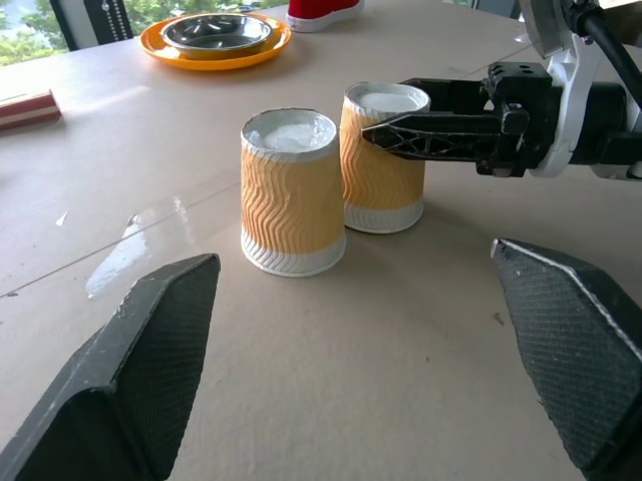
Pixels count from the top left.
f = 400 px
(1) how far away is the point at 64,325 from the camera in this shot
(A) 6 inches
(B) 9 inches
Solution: B
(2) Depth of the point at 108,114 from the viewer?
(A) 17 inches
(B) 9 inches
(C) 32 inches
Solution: A
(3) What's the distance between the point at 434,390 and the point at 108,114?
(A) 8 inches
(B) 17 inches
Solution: B
